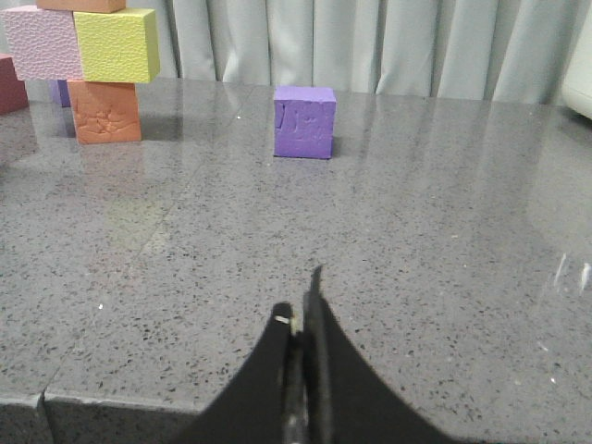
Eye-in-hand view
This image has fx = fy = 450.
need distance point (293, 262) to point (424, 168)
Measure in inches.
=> Straight line: 8.6 in.
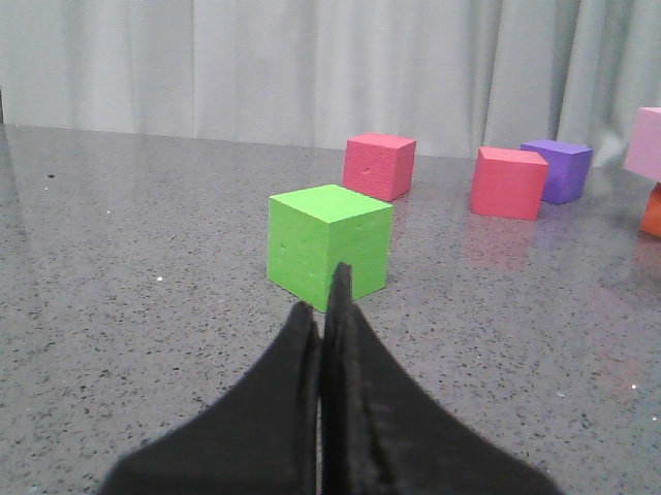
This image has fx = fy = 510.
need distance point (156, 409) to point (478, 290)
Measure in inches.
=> Straight line: 9.1 in.
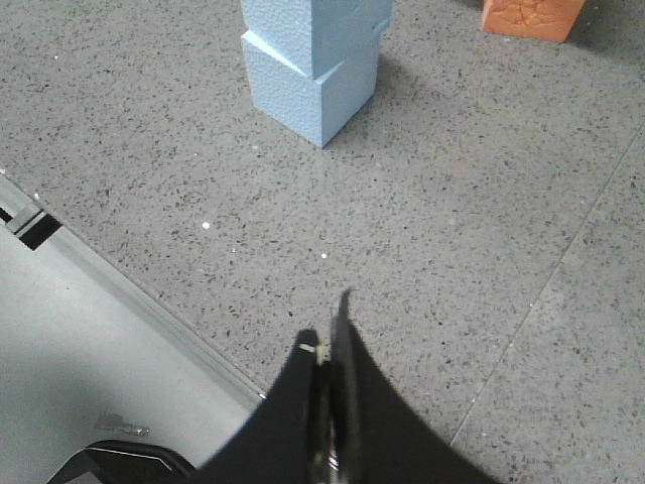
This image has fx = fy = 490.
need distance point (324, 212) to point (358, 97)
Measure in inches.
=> Straight line: 3.2 in.
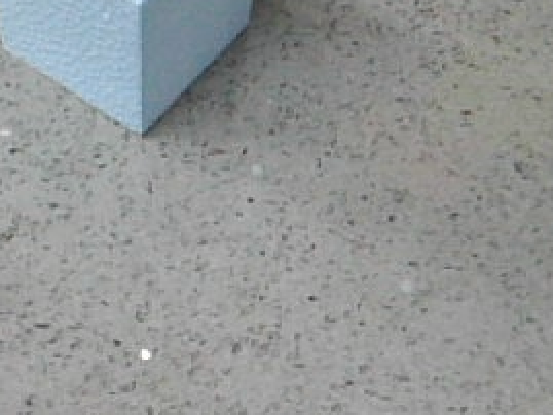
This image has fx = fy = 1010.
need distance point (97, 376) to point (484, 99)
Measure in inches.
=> Straight line: 6.2 in.
